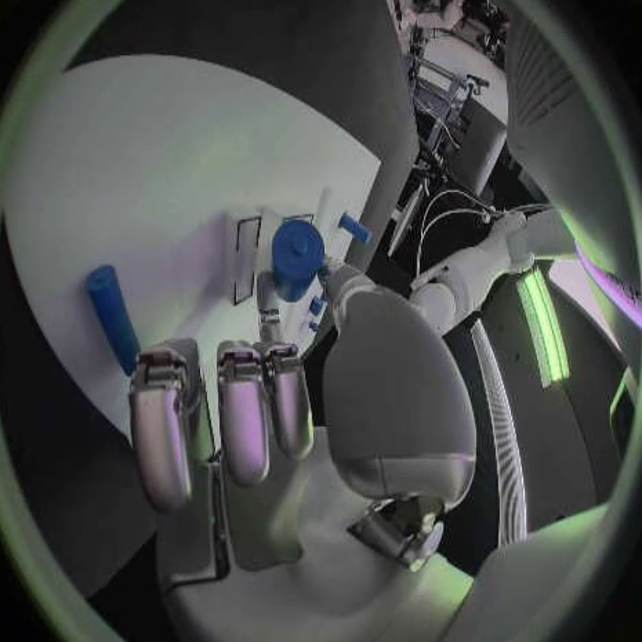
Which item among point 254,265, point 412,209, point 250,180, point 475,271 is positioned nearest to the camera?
point 250,180

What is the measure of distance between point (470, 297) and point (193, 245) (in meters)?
0.43

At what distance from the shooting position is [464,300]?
0.30 metres

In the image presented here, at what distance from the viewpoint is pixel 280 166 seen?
0.350 ft

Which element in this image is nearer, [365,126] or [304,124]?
[304,124]

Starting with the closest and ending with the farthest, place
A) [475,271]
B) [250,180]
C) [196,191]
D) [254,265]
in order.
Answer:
[196,191], [250,180], [254,265], [475,271]

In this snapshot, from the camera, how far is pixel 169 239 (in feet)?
0.23

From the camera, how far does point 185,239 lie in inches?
3.08

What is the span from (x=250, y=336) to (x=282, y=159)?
0.449 feet

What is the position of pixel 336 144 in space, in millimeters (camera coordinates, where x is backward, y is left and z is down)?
(-140, -15, -128)

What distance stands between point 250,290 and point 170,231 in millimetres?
71

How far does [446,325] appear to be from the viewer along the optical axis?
0.987 ft

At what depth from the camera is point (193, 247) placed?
8.5 centimetres

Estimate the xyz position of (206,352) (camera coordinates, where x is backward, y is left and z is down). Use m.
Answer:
(-0.136, 0.095, 0.021)

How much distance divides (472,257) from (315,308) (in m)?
0.35

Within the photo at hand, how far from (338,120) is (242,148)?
0.10m

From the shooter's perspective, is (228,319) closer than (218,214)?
No

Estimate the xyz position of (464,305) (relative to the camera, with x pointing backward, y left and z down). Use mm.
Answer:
(-307, -284, -25)

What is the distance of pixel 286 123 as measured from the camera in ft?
0.29

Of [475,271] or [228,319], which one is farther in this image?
[475,271]

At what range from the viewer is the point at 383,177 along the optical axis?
0.31 meters

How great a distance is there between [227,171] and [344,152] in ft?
0.42

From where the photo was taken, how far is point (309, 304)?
0.30 m
